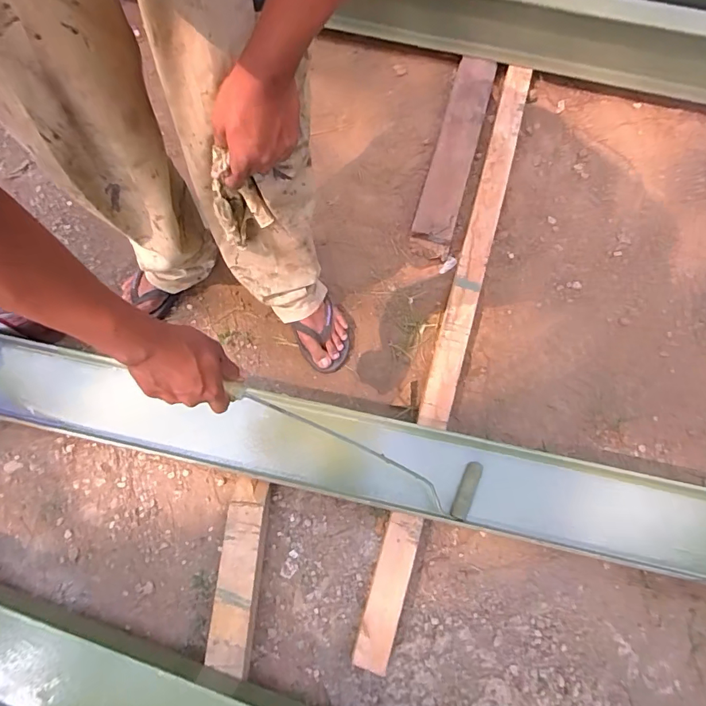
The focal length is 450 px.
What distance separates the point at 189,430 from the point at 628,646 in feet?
2.931

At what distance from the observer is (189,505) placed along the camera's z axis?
869 mm

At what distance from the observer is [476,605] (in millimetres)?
822

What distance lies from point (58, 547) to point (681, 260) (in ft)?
4.711

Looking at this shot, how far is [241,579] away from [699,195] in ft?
4.350

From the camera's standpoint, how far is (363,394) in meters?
0.922

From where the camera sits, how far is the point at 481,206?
1.013 metres

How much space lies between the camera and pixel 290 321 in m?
0.917

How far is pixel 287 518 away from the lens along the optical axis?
2.825 ft

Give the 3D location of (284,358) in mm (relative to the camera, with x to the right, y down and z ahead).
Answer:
(-145, 12, 953)

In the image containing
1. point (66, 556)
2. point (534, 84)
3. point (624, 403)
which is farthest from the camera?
point (534, 84)

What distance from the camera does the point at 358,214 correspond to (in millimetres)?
1063

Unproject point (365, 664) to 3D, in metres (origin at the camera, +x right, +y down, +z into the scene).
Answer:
(0.022, 0.523, 0.752)

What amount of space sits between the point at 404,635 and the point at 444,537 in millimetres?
183

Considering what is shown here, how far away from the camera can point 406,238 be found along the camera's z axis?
1.034 metres

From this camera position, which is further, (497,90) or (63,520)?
(497,90)

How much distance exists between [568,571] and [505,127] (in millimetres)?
986

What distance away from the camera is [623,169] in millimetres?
1088

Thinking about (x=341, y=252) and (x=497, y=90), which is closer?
(x=341, y=252)

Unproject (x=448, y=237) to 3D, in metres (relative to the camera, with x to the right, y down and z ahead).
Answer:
(0.215, -0.260, 1.007)

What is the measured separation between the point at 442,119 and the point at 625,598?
1.149 metres

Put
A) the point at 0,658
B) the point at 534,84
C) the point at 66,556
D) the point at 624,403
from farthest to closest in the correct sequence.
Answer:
the point at 534,84 → the point at 624,403 → the point at 66,556 → the point at 0,658

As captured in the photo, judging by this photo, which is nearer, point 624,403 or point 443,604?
point 443,604
